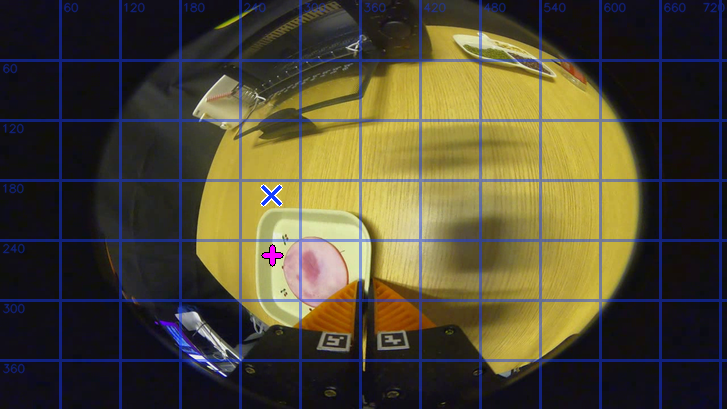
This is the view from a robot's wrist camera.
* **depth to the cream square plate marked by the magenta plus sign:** 19.5 centimeters
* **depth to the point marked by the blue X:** 22.7 centimeters
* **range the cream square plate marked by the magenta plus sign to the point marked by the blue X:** 9.3 centimeters
